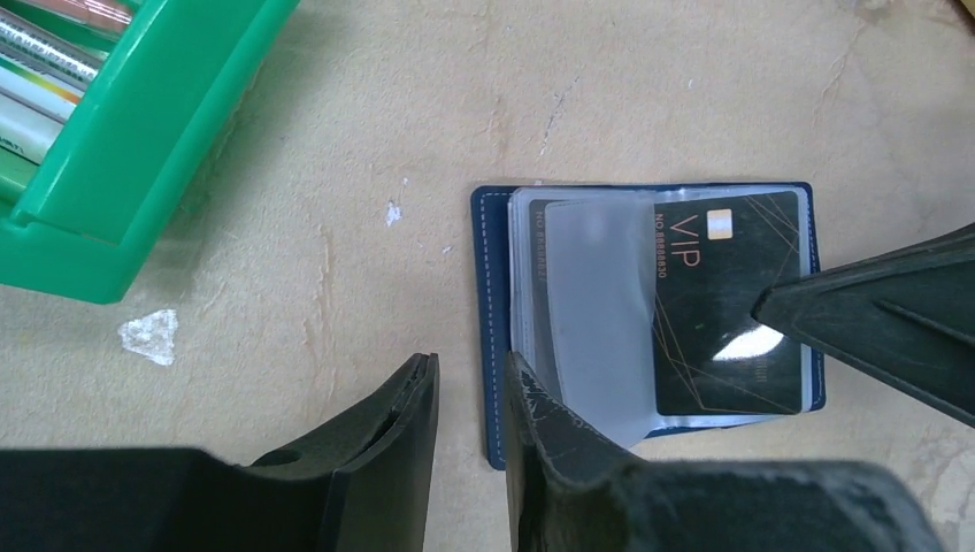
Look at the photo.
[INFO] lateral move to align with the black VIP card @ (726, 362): 9.7 centimeters right.
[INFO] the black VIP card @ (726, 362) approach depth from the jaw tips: 2.4 centimeters.
